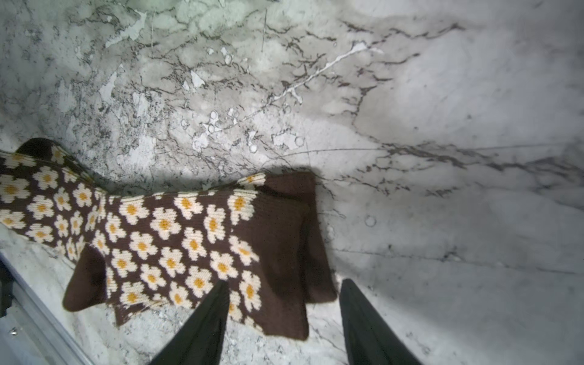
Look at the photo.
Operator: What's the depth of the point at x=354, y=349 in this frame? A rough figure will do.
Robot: Approx. 3 inches.
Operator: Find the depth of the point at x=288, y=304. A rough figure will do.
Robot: Approx. 4 inches.
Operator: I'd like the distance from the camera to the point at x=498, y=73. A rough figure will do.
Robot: Approx. 3 inches.
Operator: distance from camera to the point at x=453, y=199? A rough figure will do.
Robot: Approx. 4 inches.
